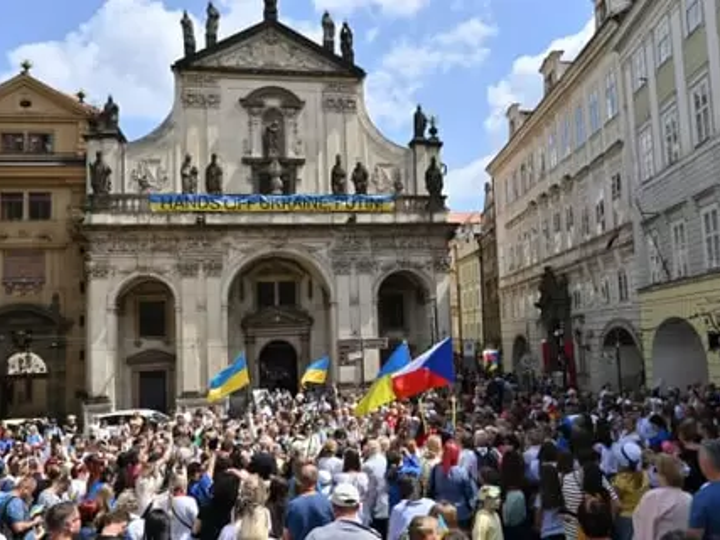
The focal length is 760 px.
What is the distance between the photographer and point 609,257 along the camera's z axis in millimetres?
28781

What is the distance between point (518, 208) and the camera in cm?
4241

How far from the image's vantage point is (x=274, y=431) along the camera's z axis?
16733 millimetres

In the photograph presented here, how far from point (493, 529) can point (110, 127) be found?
105 ft

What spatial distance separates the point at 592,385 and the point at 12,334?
25234mm

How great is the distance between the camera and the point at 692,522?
16.7 ft

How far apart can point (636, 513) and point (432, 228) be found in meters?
30.2

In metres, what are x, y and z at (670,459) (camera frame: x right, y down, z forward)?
(2.26, 1.38, 5.47)

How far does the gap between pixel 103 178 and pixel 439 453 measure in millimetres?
28035

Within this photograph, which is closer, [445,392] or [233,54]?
[445,392]

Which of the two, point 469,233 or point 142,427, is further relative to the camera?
point 469,233

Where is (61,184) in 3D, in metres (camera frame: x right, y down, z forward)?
(-13.70, -3.92, 35.85)

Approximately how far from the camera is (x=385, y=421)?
17039mm

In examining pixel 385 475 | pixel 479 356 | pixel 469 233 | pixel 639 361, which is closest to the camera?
pixel 385 475

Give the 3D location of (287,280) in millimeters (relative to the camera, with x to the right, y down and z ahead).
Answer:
(-3449, 523, 36738)

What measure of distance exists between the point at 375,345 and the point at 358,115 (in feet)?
37.0

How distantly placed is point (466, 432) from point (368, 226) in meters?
24.6

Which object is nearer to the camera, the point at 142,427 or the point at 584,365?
the point at 142,427

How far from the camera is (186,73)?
35703mm

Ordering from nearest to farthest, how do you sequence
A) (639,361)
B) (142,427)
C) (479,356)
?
(142,427)
(639,361)
(479,356)

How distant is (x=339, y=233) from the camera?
34.9 meters

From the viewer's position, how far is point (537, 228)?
3852cm

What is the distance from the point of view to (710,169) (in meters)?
20.3
